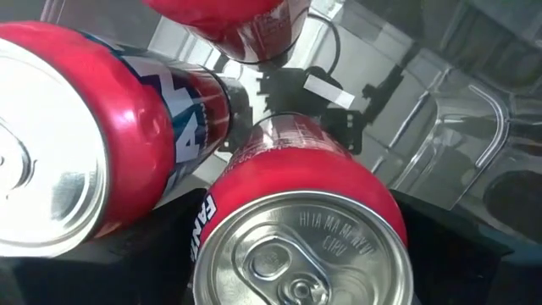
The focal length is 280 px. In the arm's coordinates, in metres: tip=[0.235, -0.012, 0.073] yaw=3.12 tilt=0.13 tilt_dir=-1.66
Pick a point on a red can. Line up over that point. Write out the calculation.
Red can: pixel (298, 222)
Where the gripper would land: (298, 202)
Gap right in the picture ≈ -0.004 m
Gap up in the picture ≈ 0.013 m (as if seen from straight overhead; perspective puts the point's pixel below the landing spot)
Picture right, in the arm's axes = (cos(yaw), sin(yaw)) = (cos(3.12), sin(3.12)) = (-1.000, 0.022)
Picture up, in the arm's axes = (-sin(yaw), cos(yaw)) = (-0.022, -1.000)
Move = gap right × picture right + gap up × picture up = -0.004 × (-1.000, 0.022) + 0.013 × (-0.022, -1.000) = (0.004, -0.013) m
Target = tip + move = (0.235, -0.012) + (0.004, -0.013) = (0.239, -0.025) m
Distance to move = √(0.004² + (-0.013)²) = 0.014 m
Lined up before the move (within 0.02 m)? 0.014 < 0.02, so yes
